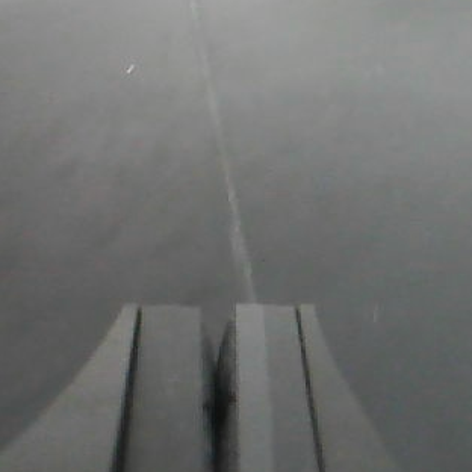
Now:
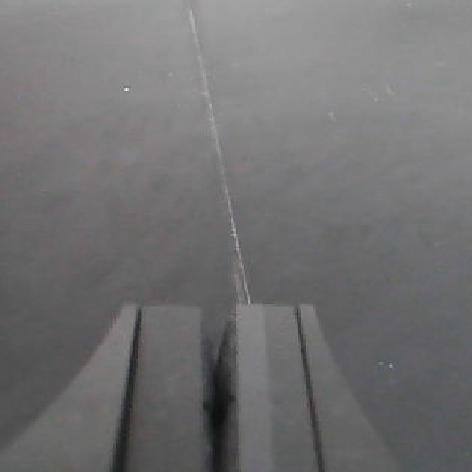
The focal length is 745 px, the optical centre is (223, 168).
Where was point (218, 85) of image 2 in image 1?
[217, 65]
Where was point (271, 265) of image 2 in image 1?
[265, 225]
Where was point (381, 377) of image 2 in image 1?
[365, 320]
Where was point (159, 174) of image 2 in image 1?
[161, 145]
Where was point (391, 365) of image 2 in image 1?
[374, 310]
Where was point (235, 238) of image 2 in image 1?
[231, 201]
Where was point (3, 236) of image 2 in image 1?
[14, 200]
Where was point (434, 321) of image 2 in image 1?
[415, 272]
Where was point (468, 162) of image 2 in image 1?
[452, 133]
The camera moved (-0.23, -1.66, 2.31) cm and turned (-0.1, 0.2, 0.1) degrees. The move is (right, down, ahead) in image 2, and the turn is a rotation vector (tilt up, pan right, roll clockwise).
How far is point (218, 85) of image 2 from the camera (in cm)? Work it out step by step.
Match in image 1: (217, 65)
Lens distortion: small
With the camera's turn undone = (217, 65) rotated by (0.1, -0.2, -0.1) degrees = (214, 64)
Parallax in y = 64 - 85 = -21 px
Pixels from centre = 64 - 168 = -104 px
Depth = (focal length × move down - pixels from centre × move ahead) / parallax = (745 × (-1.66) - (-104) × 2.31) / (-21) = (-1236.7 - (-240.24)) / (-21) = -996.46 / (-21) = 47.5 cm
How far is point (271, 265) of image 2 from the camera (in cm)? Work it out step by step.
Match in image 1: (265, 225)
Lens distortion: small
With the camera's turn undone = (265, 225) rotated by (0.1, -0.2, -0.1) degrees = (262, 224)
Parallax in y = 224 - 265 = -41 px
Pixels from centre = 224 - 168 = 56 px
Depth = (focal length × move down - pixels from centre × move ahead) / parallax = (745 × (-1.66) - 56 × 2.31) / (-41) = (-1236.7 - 129.36) / (-41) = -1366.06 / (-41) = 33.3 cm
